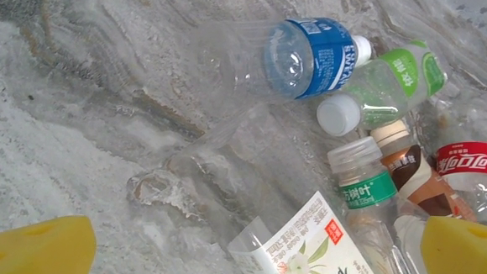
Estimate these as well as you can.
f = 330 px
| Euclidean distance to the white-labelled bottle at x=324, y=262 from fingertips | 13 centimetres. |
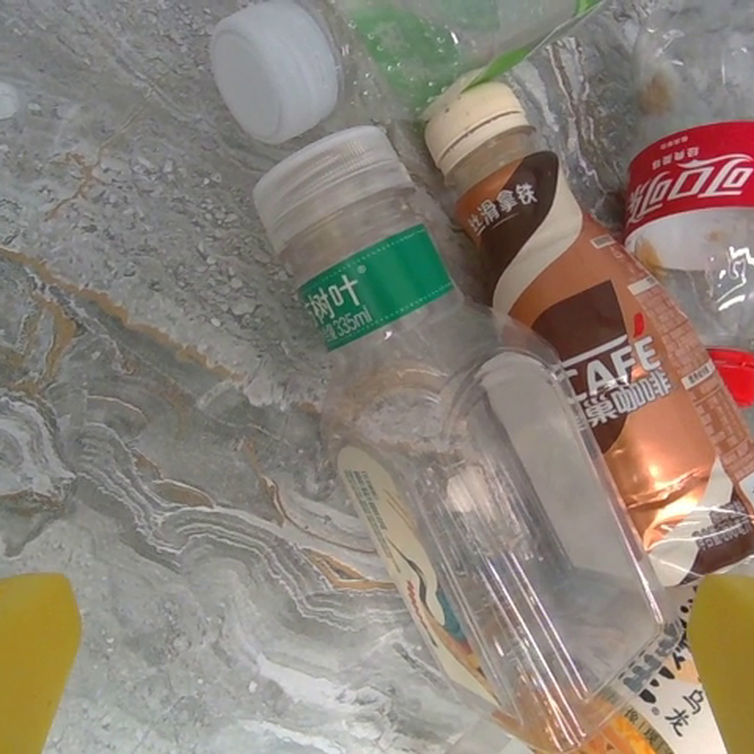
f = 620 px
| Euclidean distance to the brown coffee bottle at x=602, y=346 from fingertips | 11 centimetres. |
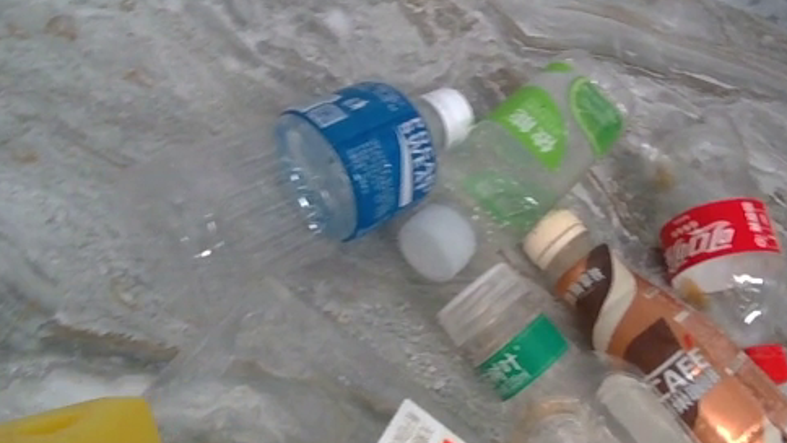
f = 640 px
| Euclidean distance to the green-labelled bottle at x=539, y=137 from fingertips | 23 centimetres. |
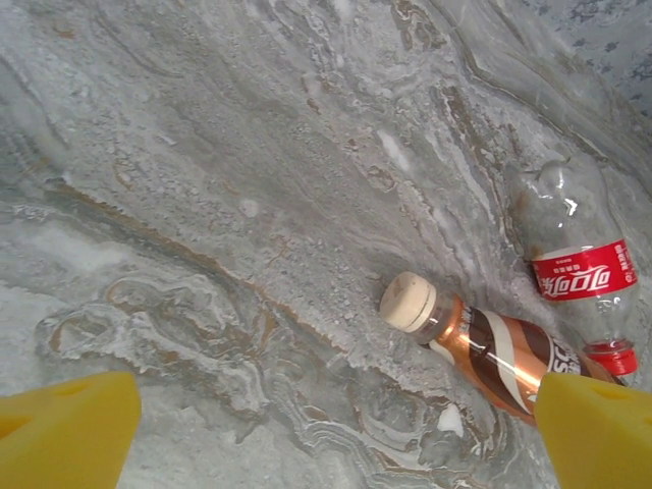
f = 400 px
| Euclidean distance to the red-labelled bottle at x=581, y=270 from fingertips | 25 centimetres. |
